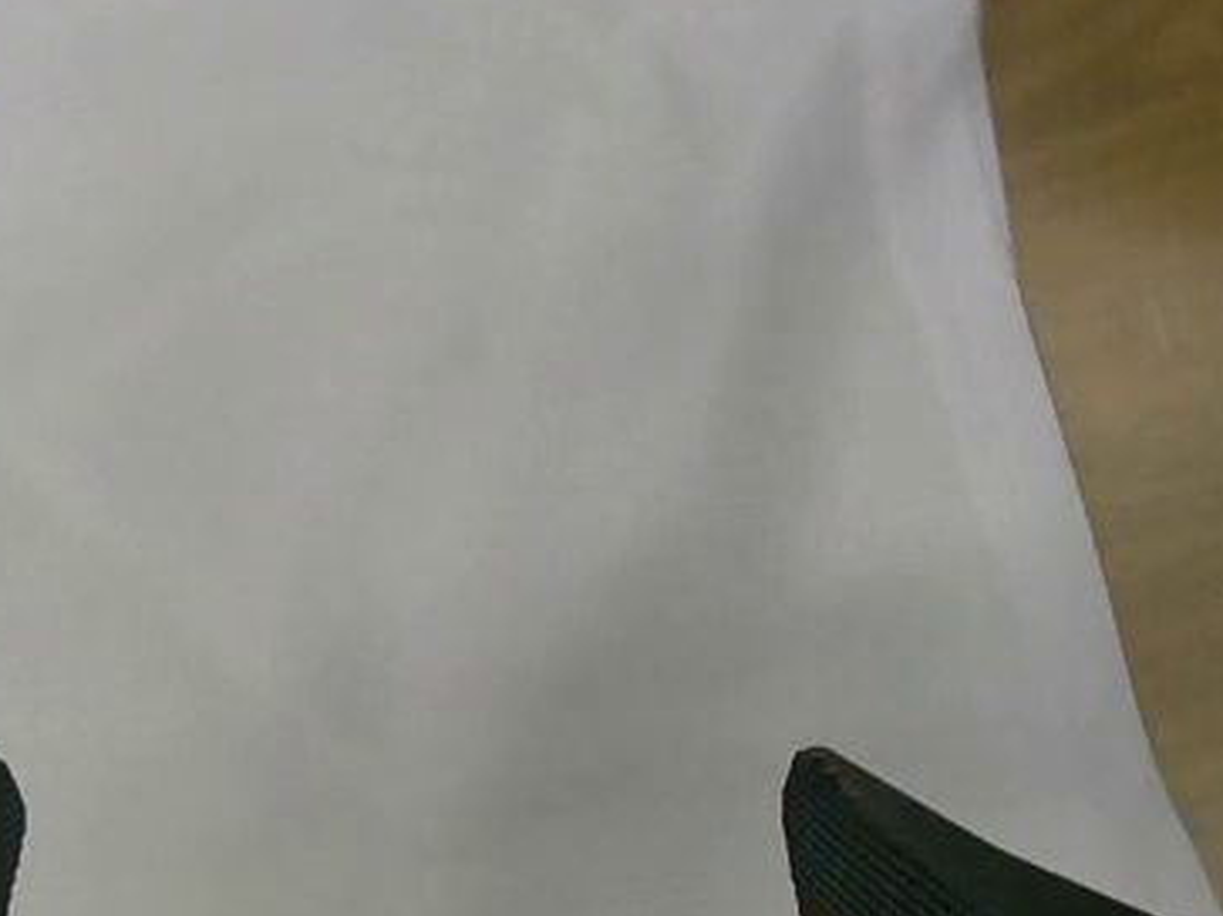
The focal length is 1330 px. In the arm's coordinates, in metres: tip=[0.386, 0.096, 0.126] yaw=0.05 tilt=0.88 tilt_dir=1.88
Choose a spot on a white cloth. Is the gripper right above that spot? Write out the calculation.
White cloth: at (315, 324)
Where the gripper would land: (588, 691)
Offset right in the image ≈ -0.054 m
Offset up in the image ≈ 0.074 m
Image right, in the arm's axes = (cos(yaw), sin(yaw)) = (cos(0.05), sin(0.05)) = (0.999, 0.050)
Image up, in the arm's axes = (-sin(yaw), cos(yaw)) = (-0.050, 0.999)
Move = offset right * image right + offset up * image up = -0.054 * (0.999, 0.050) + 0.074 * (-0.050, 0.999) = (-0.058, 0.071) m
Target = tip + move = (0.386, 0.096) + (-0.058, 0.071) = (0.328, 0.167) m
Length of the move = sqrt((-0.058)^2 + 0.071^2) = 0.092 m
Lined up (within 0.02 m)? 0.092 >= 0.02, so no
